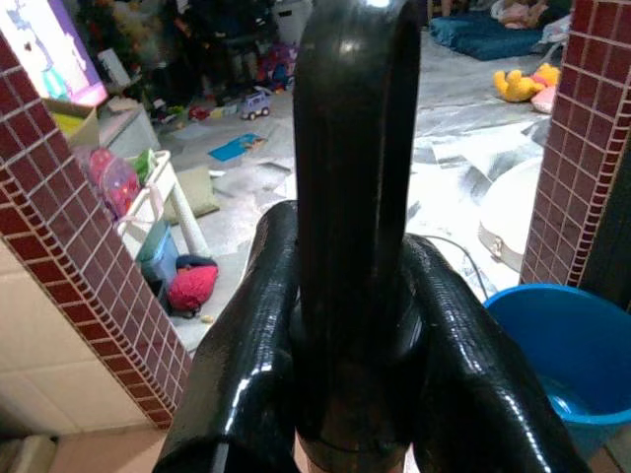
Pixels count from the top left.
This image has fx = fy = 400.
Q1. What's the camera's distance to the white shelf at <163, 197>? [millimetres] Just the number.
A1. 1173

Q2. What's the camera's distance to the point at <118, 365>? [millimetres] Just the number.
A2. 797

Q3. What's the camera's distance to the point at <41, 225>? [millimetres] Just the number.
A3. 615

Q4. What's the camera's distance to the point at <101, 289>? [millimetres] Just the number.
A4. 728

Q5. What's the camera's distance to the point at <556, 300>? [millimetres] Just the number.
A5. 748

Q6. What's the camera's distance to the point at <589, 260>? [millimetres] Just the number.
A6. 733

